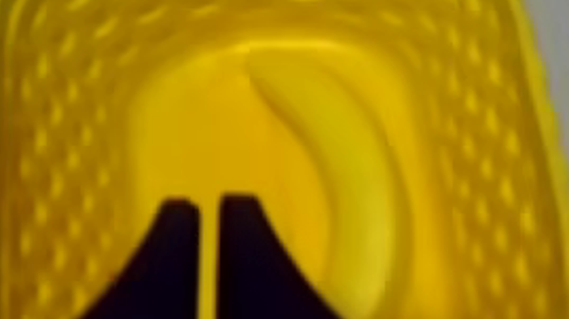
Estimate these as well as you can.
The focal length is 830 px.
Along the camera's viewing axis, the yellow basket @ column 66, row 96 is 32 centimeters out.
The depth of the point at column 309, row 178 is 35 centimeters.
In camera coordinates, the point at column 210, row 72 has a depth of 37 centimeters.
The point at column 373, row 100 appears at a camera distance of 36 centimeters.
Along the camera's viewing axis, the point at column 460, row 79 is 32 centimeters out.
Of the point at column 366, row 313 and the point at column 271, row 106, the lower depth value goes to the point at column 366, row 313.
